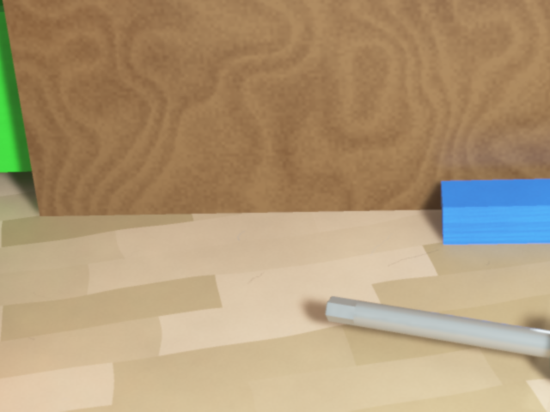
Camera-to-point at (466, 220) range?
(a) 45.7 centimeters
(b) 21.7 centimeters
a
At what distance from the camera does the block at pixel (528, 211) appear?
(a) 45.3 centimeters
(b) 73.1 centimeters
a
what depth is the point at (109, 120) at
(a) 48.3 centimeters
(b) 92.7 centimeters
a
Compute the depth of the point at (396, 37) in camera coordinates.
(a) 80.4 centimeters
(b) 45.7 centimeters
b
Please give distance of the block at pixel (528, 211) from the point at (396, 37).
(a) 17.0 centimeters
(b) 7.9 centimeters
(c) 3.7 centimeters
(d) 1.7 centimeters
b
